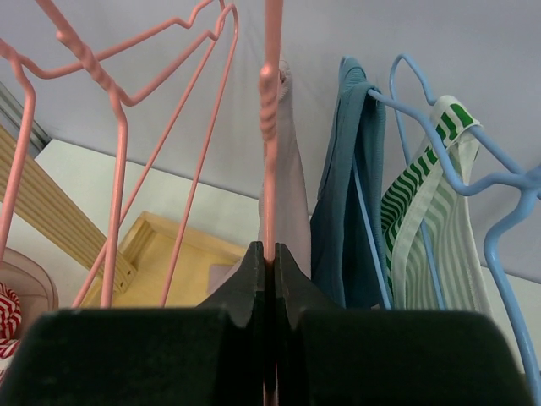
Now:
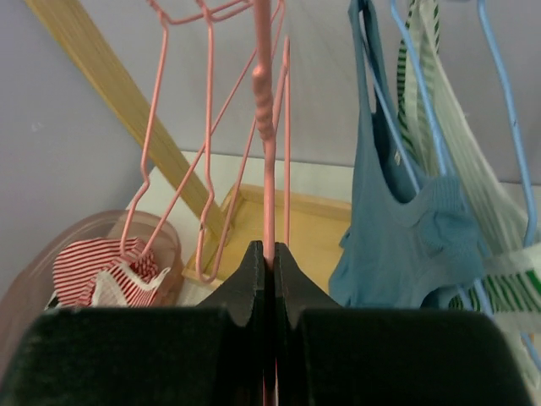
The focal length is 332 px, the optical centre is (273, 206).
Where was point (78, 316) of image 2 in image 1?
on the gripper
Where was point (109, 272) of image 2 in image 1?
out of view
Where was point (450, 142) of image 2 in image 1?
hidden
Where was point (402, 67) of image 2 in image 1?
[399, 190]
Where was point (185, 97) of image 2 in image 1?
[81, 89]
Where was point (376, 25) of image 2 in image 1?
[380, 132]
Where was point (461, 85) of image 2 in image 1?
hidden
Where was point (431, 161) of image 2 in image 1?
hidden
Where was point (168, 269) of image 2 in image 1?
hidden
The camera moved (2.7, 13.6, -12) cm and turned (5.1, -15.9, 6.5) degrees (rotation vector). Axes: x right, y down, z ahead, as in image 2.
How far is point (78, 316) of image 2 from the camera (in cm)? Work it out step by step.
Same point in image 1: it moves with the camera, so can't triangulate
Estimated depth: about 3.4 cm
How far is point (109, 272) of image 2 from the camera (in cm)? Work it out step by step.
Same point in image 1: out of view, so can't triangulate
Estimated depth: about 62.4 cm
